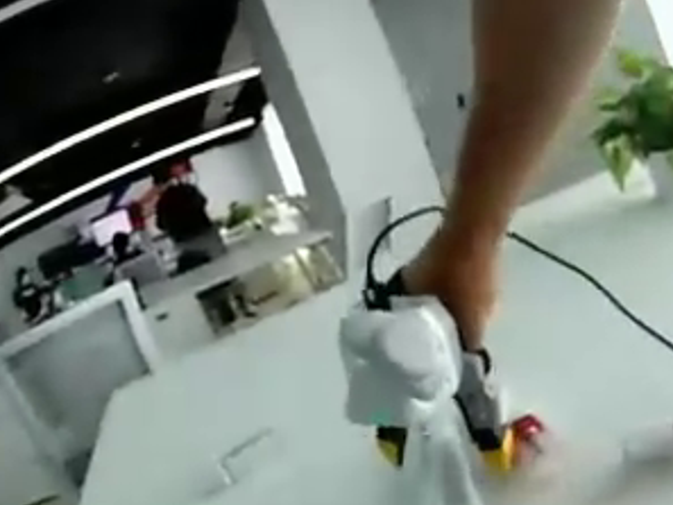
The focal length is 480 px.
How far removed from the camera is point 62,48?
9.574ft

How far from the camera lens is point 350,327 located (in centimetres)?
27.8

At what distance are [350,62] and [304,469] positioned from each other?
3.003m

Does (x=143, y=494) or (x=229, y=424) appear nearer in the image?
(x=143, y=494)

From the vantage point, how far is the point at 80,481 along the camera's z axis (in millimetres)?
1092

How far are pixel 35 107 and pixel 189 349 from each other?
287.5 cm

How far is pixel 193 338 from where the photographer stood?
2.411 meters

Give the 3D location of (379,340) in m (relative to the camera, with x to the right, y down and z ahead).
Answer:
(0.023, 0.048, 0.257)

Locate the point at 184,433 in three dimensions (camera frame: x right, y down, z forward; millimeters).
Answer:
(-237, 274, 680)

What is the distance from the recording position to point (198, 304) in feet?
8.027

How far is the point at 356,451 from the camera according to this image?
47.6 cm

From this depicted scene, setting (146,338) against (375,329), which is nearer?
(375,329)

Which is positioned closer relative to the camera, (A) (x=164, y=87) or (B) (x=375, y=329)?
(B) (x=375, y=329)

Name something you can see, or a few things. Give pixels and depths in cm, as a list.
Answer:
- potted plant (667,127): 85.1 cm

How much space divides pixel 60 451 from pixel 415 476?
110.5 centimetres

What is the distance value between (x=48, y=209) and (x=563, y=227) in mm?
5551

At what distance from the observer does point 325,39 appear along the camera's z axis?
3.007 m

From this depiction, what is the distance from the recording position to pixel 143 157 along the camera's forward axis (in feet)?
17.419
